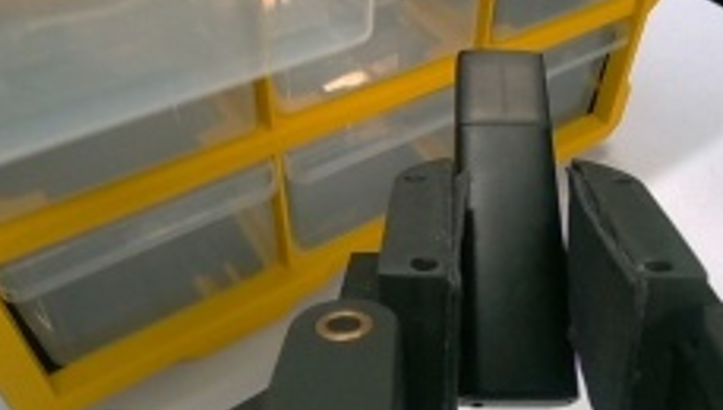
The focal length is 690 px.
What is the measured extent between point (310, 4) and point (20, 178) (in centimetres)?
14.4

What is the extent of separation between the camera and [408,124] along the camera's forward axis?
0.342 m

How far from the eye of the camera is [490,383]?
0.093m

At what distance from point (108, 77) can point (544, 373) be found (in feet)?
0.370

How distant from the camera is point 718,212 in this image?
43.3cm

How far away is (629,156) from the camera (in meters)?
0.474

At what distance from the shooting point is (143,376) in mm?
343

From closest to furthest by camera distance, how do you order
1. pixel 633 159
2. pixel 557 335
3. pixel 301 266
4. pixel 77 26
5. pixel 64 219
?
pixel 557 335, pixel 77 26, pixel 64 219, pixel 301 266, pixel 633 159

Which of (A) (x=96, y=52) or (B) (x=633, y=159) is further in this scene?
(B) (x=633, y=159)

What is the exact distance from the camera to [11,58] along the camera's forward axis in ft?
0.466

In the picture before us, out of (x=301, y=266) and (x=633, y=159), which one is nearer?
(x=301, y=266)

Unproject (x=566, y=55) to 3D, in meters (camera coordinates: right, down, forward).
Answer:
(0.120, -0.088, 0.387)

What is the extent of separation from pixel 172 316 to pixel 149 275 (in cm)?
3.2

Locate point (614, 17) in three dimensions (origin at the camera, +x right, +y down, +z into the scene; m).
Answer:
(0.152, -0.113, 0.393)

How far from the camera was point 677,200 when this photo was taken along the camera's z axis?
442mm

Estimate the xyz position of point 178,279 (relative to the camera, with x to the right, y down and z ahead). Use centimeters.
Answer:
(-8.5, 3.5, 34.0)

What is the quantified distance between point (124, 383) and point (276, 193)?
0.370ft

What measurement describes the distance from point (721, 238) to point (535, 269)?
0.371 m

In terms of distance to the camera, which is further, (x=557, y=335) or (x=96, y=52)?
(x=96, y=52)

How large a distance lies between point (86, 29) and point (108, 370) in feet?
0.739

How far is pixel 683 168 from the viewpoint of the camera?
1.519 ft

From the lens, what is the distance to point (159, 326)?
0.348 meters

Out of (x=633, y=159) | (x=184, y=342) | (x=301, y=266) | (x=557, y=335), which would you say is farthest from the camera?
(x=633, y=159)
